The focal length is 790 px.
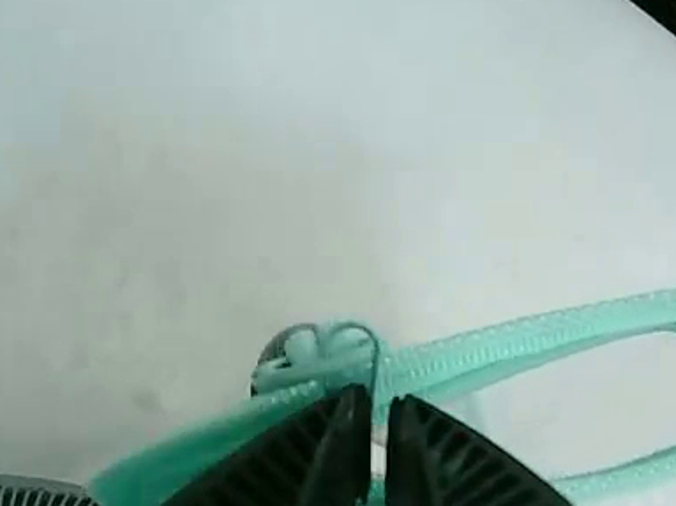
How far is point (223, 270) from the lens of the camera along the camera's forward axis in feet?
1.140

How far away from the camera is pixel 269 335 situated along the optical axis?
0.340 meters

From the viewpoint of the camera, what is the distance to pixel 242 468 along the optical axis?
4.36 inches

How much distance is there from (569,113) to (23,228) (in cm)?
25.6

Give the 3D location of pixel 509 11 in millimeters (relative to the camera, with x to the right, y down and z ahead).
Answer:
(88, -124, 408)

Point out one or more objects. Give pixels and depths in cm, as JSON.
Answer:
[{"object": "white bench", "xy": [101, 73], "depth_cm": 37.0}]

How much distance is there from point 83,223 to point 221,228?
0.183ft

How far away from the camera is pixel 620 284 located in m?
0.364

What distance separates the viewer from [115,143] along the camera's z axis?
361 millimetres

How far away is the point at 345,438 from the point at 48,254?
0.250 metres

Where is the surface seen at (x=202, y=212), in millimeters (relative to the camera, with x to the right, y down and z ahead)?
(-59, -17, 355)

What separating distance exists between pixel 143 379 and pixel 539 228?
189mm

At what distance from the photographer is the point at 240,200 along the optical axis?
0.359 meters

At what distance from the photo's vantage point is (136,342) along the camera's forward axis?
1.092 feet

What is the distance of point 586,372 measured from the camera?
13.71 inches
